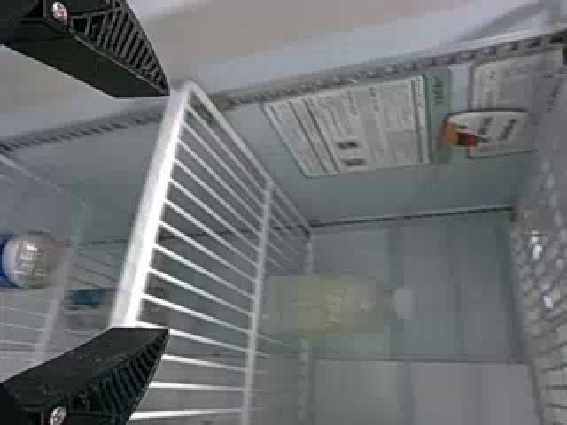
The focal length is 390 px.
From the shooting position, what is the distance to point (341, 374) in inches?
19.44

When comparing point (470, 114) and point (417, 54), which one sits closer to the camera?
point (417, 54)

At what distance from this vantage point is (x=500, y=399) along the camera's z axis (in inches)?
16.45

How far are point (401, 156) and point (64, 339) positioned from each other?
480 millimetres

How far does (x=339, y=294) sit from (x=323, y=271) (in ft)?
0.657

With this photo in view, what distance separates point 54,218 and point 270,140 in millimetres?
365

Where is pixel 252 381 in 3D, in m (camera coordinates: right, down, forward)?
(-0.028, 0.156, 0.357)

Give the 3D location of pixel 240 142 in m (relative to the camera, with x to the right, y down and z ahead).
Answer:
(-0.042, -0.069, 0.384)

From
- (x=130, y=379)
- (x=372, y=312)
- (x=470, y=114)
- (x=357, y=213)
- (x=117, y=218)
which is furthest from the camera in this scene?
(x=117, y=218)

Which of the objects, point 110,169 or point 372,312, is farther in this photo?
point 110,169

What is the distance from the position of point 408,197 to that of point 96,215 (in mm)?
463

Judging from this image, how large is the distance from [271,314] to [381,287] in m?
0.115

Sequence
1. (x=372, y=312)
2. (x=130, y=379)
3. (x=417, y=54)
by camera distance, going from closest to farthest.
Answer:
(x=130, y=379) → (x=417, y=54) → (x=372, y=312)

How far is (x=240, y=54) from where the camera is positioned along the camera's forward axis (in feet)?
0.965

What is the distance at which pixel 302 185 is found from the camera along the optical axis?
1.554ft

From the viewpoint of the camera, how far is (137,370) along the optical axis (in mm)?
150

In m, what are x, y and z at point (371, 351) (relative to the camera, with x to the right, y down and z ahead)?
(0.117, 0.185, 0.503)

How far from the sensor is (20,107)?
381mm

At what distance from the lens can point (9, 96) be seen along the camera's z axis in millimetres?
368

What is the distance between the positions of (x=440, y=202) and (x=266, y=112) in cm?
26.7

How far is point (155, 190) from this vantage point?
26.7 cm

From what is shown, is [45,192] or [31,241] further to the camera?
[45,192]

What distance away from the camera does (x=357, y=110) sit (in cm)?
34.0
